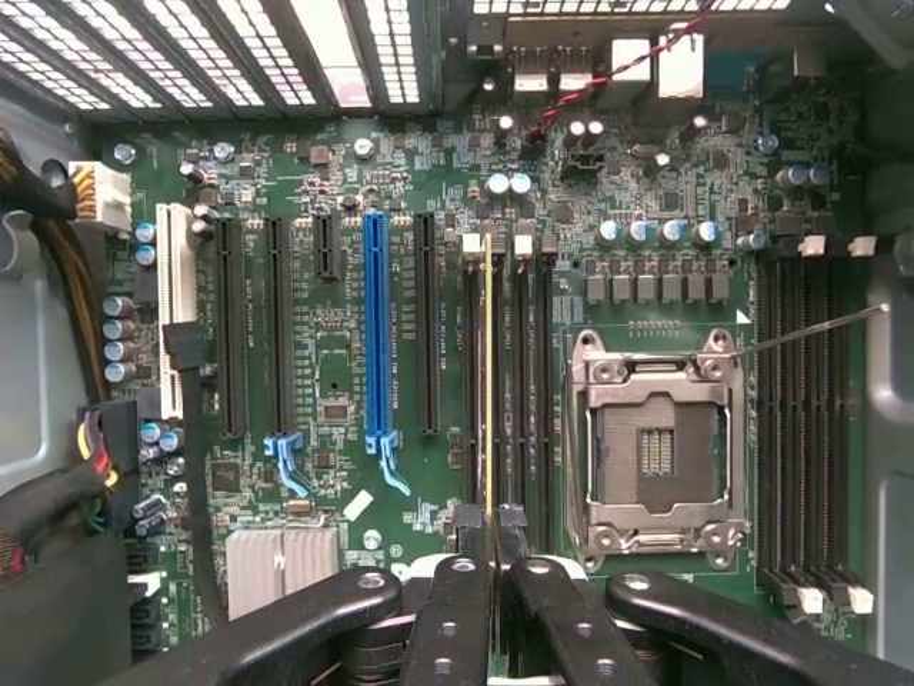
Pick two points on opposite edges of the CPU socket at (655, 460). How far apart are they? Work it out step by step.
True size ≈ 8.3 cm
Endpoints: (654, 354), (656, 553)
Apparent size = √((656 − 654)² + (553 − 354)²) = 199 px
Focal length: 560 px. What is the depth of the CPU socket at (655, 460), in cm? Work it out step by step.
Depth = focal length × true size / apparent size = 560 × 8.3 / 199 = 23.4 cm
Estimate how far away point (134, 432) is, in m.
0.234
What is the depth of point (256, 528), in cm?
23.8
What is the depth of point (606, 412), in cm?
23.5
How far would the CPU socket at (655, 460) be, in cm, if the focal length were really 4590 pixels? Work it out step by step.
Depth = focal length × true size / apparent size = 4590 × 8.3 / 199 = 191.4 cm
